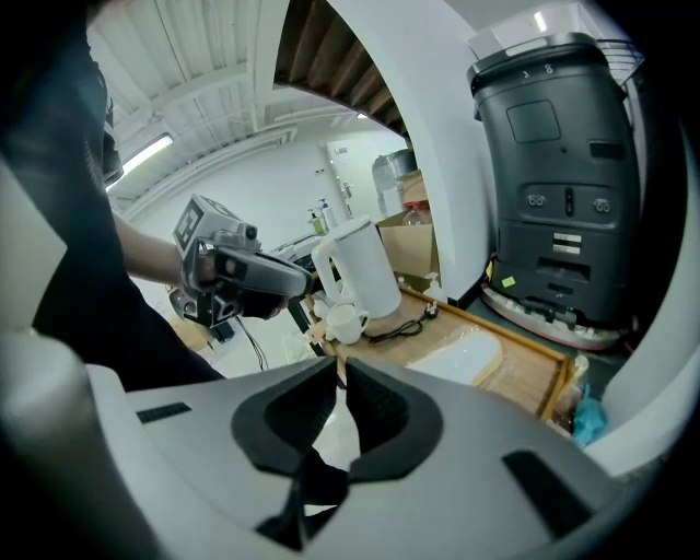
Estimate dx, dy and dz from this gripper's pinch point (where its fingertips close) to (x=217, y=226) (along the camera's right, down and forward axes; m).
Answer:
(-0.142, -0.117, 0.060)

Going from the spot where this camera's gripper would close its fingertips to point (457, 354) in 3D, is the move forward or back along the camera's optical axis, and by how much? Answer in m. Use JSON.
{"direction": "forward", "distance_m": 0.133}

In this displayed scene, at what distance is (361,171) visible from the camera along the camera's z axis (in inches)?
122.58

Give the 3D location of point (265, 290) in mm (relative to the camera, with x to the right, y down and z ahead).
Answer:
(-77, 10, 158)

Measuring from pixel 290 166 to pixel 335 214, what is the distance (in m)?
1.268

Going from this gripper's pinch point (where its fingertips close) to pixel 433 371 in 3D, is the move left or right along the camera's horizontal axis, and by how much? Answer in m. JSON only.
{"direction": "right", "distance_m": 0.158}

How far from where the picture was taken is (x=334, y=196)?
307.7cm

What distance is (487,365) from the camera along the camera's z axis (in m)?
0.199

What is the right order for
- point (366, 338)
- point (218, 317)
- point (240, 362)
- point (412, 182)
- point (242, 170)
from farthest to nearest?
point (242, 170) > point (240, 362) > point (412, 182) > point (366, 338) > point (218, 317)

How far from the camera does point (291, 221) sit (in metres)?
2.920

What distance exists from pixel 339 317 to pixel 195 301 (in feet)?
1.024

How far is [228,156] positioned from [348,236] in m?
3.169

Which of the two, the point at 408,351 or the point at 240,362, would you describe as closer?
the point at 408,351

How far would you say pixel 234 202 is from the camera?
8.162 ft

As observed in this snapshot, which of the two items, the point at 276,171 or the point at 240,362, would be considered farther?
the point at 276,171

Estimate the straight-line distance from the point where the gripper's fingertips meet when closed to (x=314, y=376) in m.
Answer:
0.022

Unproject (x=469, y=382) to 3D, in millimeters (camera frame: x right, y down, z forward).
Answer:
(193, 154, 190)

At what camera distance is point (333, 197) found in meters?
3.074

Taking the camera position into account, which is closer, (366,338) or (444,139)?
(366,338)

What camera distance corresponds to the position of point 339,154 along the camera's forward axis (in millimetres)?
2896

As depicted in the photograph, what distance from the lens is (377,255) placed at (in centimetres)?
40.1

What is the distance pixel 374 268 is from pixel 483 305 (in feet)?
2.389

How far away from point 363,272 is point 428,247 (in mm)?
483

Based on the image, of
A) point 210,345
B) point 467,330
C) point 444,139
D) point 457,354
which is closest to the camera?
point 457,354

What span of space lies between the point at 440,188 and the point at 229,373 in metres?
2.293

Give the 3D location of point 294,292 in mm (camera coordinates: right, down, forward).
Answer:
(-47, 12, 162)

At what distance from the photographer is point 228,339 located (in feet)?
6.739
